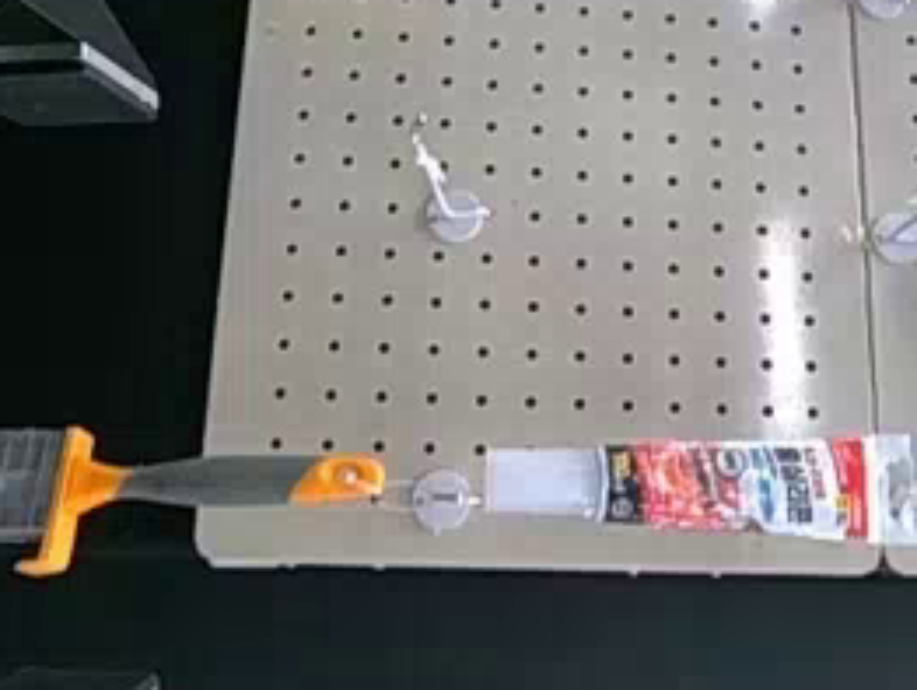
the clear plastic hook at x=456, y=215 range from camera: 456 millimetres
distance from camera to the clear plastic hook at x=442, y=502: 424 millimetres
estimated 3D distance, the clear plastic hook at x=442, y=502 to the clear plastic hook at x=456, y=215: 171 millimetres
